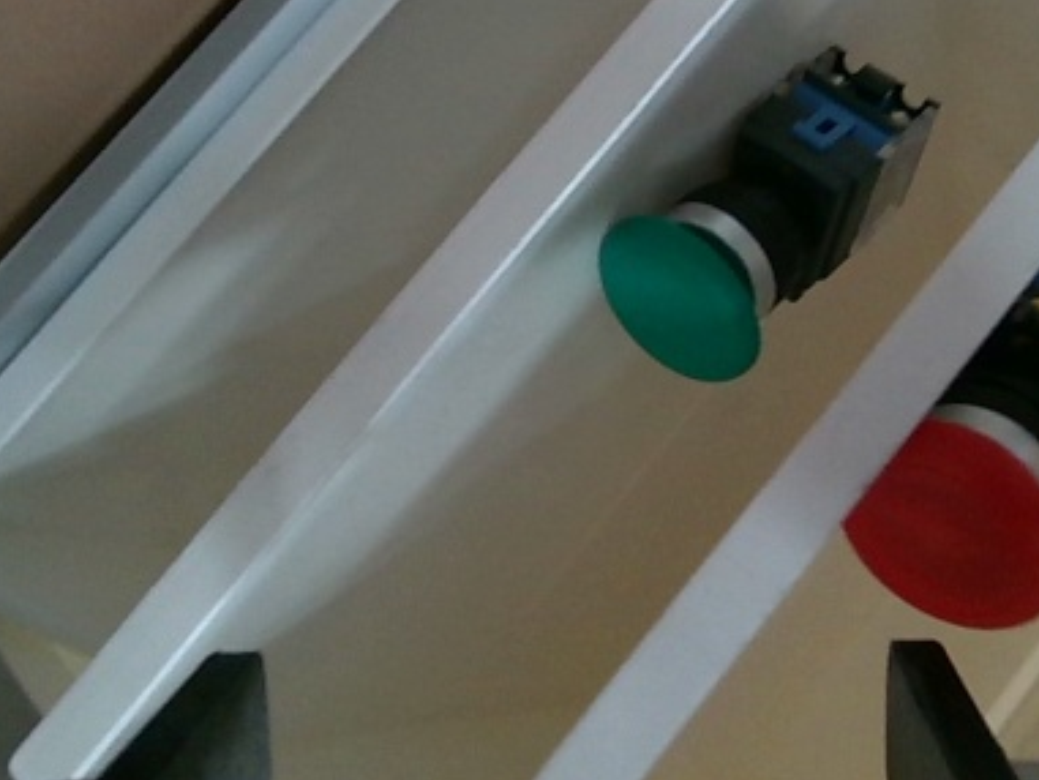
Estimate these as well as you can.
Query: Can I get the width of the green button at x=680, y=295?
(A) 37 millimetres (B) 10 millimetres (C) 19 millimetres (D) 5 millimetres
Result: (A)
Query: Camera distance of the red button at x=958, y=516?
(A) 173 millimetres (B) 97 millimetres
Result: (A)
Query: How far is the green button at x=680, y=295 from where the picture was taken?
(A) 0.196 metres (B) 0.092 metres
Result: (A)
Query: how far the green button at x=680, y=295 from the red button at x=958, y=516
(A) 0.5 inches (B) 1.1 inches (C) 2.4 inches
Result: (C)
